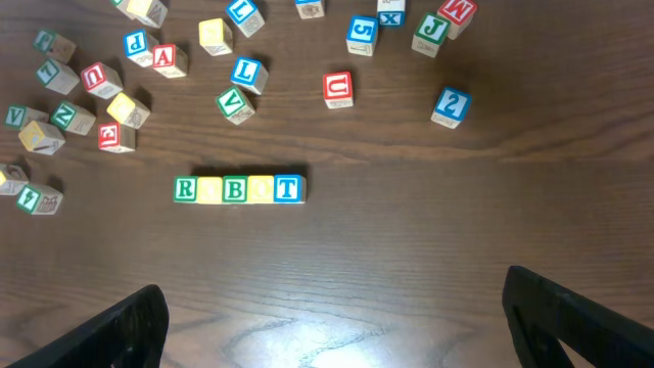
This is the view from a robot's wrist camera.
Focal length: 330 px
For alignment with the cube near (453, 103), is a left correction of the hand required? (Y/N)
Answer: N
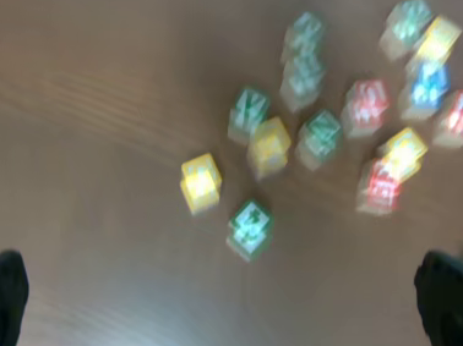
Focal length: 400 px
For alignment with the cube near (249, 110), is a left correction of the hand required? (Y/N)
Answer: N
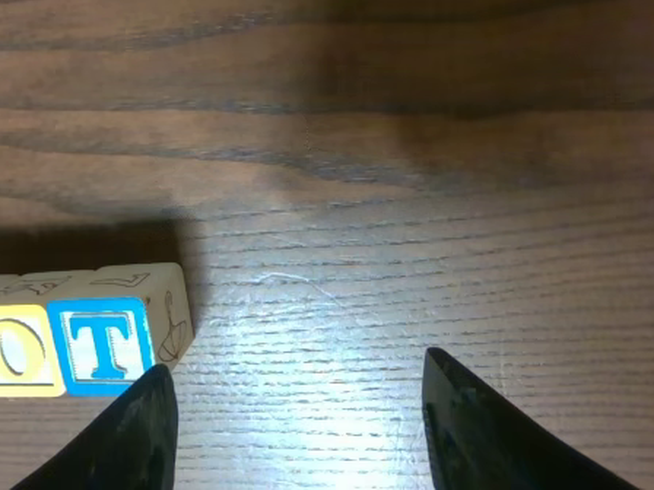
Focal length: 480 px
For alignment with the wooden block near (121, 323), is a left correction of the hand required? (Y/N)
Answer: Y
